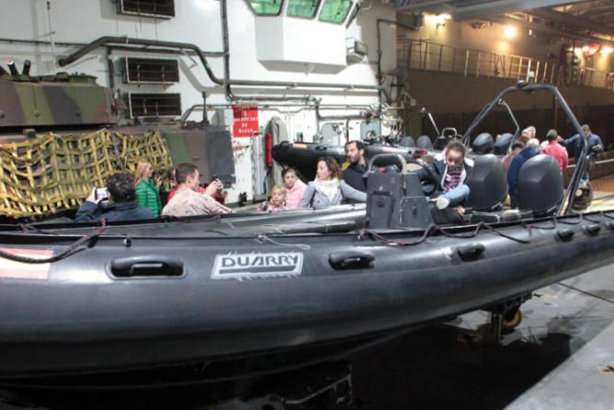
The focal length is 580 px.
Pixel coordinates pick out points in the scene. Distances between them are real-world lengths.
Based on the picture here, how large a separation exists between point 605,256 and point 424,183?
4.64 ft

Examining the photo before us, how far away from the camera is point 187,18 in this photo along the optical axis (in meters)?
10.6

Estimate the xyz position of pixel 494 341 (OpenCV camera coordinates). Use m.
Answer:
(1.33, 0.98, 4.13)

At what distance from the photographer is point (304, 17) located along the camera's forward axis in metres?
12.3

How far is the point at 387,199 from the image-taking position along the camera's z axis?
3.32m

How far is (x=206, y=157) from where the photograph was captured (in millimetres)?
7931

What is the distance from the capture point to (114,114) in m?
7.09

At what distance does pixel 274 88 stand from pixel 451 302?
32.5 feet

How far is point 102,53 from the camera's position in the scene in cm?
925

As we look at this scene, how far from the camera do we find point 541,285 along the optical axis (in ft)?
11.4

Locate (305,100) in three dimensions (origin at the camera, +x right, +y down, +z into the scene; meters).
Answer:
(-0.04, -2.27, 12.89)

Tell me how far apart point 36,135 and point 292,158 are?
5.28 metres

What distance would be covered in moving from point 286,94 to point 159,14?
3371mm

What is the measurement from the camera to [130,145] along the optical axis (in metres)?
6.92

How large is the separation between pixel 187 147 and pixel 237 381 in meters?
5.60

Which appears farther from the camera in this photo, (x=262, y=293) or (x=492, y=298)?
(x=492, y=298)

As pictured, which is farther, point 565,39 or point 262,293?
point 565,39

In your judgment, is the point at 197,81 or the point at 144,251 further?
the point at 197,81

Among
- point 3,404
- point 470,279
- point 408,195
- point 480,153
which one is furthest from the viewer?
point 480,153

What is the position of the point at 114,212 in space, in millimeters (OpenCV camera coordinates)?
(-1350, 56, 4013)

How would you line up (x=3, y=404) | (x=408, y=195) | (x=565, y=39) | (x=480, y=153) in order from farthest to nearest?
1. (x=565, y=39)
2. (x=480, y=153)
3. (x=408, y=195)
4. (x=3, y=404)

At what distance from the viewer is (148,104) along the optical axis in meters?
9.77

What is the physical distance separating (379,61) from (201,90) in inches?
224
